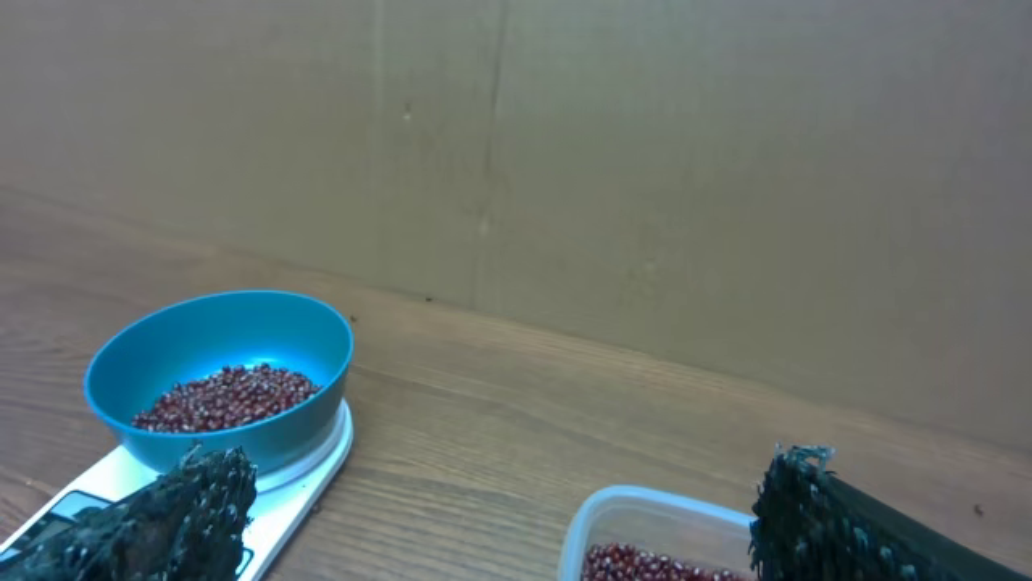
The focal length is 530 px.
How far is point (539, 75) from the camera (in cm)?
52.0
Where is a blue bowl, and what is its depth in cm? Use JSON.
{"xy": [242, 328], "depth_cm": 44.1}
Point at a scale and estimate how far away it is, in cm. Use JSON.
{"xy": [292, 486], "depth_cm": 37.0}
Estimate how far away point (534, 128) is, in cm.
54.2
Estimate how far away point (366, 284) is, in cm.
68.4
